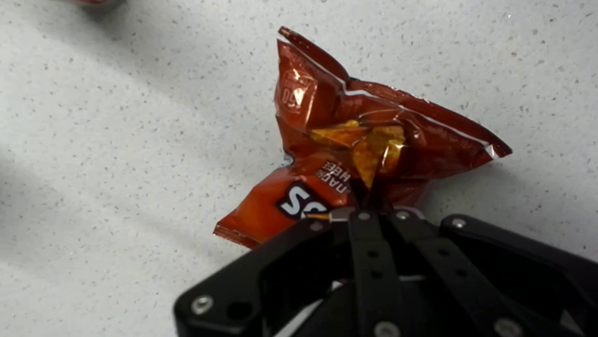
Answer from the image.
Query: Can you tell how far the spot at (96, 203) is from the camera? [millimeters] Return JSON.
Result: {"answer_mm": 269}
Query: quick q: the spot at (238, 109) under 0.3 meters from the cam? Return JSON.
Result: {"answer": true}
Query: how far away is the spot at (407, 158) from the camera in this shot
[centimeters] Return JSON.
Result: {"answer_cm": 15.8}
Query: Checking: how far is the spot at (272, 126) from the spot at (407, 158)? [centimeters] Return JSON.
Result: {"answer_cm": 10.5}
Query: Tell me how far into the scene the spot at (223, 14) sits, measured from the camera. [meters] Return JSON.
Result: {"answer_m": 0.215}
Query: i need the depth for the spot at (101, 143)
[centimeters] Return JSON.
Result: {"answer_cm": 25.2}
